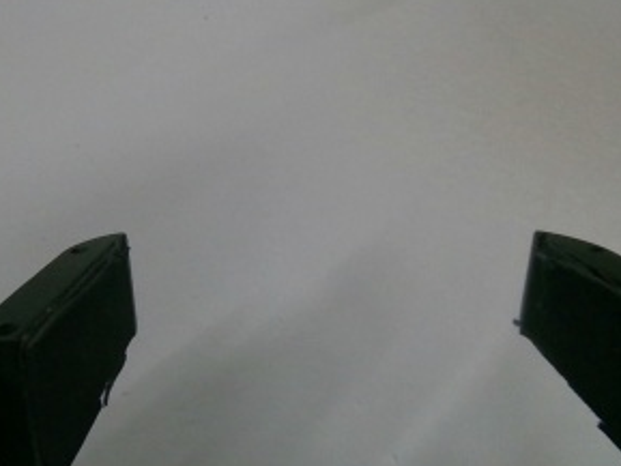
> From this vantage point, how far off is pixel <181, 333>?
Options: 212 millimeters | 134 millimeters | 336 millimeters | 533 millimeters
134 millimeters
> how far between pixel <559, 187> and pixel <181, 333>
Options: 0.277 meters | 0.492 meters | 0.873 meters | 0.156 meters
0.156 meters
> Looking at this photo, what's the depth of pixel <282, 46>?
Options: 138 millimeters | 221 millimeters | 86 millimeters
221 millimeters
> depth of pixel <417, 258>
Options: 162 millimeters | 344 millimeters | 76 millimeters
162 millimeters
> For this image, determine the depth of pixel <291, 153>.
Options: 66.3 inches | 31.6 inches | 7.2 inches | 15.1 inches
7.2 inches
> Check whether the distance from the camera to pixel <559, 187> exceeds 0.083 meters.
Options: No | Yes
Yes
